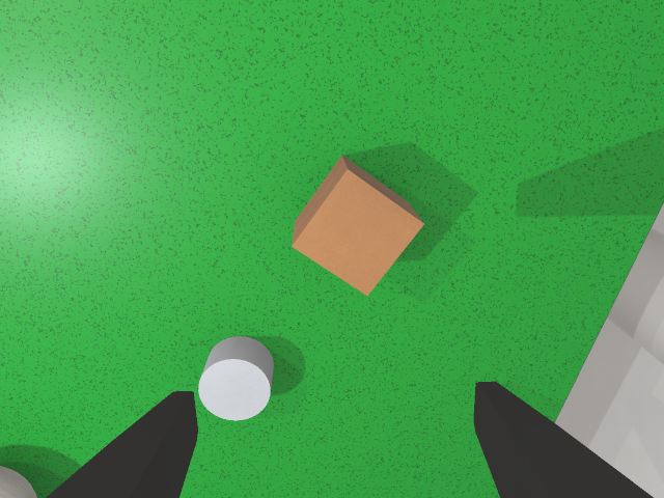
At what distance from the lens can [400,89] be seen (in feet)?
0.694

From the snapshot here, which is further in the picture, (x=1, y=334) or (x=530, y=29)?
(x=1, y=334)

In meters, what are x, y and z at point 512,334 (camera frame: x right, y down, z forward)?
(0.088, 0.042, 0.250)

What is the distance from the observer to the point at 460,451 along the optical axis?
27.1 centimetres

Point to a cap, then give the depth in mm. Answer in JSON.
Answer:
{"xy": [237, 379], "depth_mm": 228}

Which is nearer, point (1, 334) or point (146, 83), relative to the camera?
point (146, 83)

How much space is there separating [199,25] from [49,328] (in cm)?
15.4

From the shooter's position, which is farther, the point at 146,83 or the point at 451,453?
the point at 451,453

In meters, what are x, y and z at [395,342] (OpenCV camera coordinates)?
(0.031, 0.046, 0.249)

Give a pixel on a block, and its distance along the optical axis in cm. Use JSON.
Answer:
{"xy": [355, 226], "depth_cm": 19.2}

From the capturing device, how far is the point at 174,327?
0.794 ft

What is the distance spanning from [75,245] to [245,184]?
0.267 ft

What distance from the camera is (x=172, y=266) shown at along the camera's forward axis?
232mm

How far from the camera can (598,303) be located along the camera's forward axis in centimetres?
24.6

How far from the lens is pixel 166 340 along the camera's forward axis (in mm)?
244

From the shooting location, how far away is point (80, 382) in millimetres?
250

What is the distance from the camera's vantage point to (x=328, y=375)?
25.3 centimetres

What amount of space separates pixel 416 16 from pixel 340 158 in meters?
0.063

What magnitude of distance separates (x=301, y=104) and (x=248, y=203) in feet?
0.159
